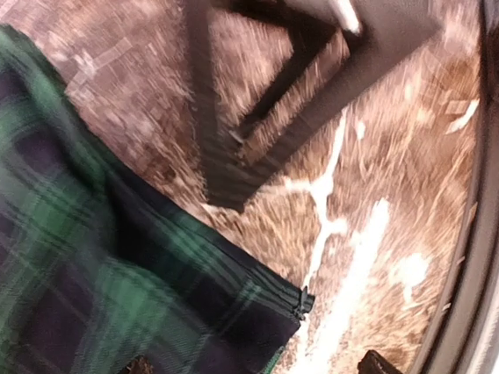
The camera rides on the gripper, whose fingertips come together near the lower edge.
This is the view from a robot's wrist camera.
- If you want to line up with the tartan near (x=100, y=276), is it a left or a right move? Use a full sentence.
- To center on the tartan near (x=100, y=276), the arm must translate left.
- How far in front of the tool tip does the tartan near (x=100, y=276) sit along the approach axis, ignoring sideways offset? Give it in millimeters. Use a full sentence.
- Measured along the approach axis, the fingertips are short of the tartan near (x=100, y=276) by 55 mm.
